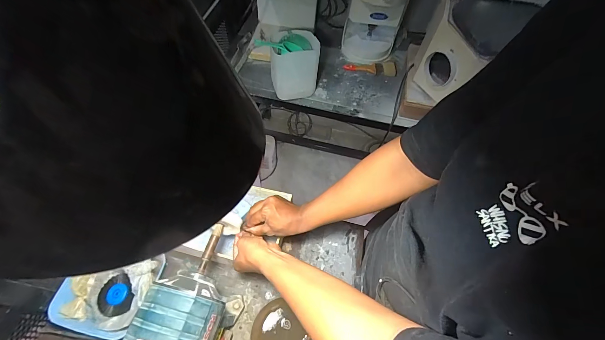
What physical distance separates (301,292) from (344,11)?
47.40 inches

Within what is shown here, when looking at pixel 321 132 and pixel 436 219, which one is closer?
pixel 436 219

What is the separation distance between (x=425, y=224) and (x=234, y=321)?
1.498ft

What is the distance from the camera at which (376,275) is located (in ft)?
1.38

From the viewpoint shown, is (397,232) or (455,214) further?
(397,232)

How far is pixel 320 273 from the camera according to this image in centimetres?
43.8

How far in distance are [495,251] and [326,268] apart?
17.11 inches

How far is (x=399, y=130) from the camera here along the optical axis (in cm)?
92.6

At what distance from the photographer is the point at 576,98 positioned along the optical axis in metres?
0.25

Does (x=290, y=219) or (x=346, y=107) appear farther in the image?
(x=346, y=107)

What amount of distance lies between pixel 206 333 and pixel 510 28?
974 mm

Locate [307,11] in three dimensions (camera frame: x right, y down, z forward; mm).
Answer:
(18, -618, 1046)

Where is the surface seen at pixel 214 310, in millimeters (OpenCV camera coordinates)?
(-149, 238, 455)

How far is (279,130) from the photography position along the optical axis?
1.90 m

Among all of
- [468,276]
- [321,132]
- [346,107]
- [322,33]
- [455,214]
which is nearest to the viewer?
[468,276]

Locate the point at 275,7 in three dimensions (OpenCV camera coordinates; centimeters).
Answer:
(-10.4, -62.1, 102.8)

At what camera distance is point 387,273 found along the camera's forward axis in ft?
1.25

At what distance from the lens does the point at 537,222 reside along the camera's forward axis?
22.5 centimetres

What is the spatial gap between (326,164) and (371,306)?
54.89 inches

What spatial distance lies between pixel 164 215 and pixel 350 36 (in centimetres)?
115.1

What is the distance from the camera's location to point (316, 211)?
20.31 inches

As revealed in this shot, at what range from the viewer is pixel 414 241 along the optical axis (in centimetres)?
32.7

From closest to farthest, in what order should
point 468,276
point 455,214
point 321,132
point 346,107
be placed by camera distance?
point 468,276
point 455,214
point 346,107
point 321,132
